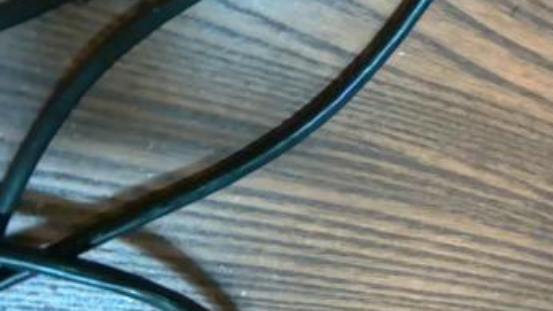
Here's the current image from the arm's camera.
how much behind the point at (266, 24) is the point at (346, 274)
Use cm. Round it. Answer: 3 cm.
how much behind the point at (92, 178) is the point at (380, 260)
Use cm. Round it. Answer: 3 cm.
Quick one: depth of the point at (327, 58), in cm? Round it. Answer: 12 cm.
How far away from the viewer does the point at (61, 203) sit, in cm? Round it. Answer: 12 cm.
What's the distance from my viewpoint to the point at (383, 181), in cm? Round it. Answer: 14 cm.
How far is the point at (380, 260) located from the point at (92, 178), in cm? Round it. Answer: 8 cm.
